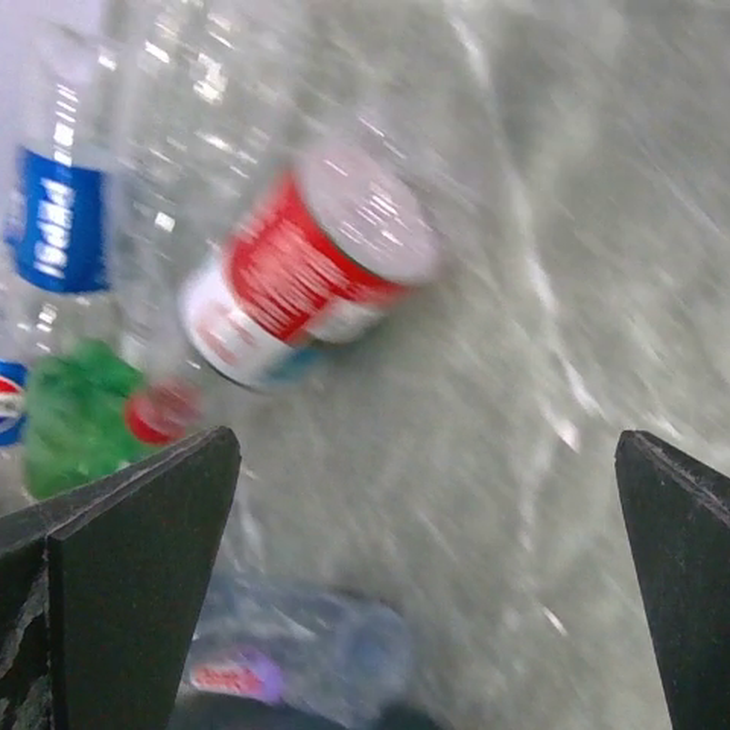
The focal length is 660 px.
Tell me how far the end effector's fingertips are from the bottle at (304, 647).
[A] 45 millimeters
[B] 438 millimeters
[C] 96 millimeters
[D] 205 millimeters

D

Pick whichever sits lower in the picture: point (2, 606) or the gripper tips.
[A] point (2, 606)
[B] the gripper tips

A

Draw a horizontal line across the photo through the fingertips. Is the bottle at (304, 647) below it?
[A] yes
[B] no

A

